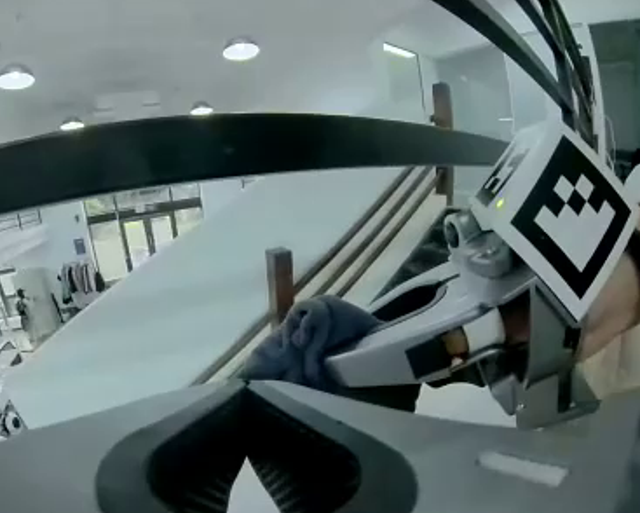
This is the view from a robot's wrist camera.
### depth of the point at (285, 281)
1.76 m

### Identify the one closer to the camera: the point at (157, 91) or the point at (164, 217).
the point at (157, 91)

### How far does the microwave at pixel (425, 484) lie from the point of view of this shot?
This image doesn't seem to have a microwave in it.

